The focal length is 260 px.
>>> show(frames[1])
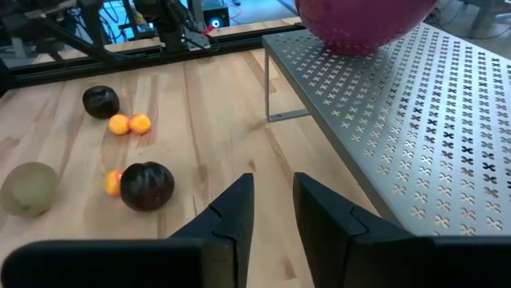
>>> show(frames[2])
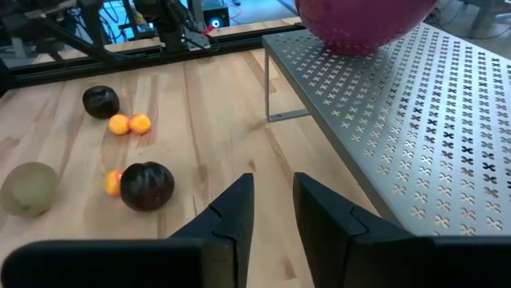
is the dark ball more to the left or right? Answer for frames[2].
left

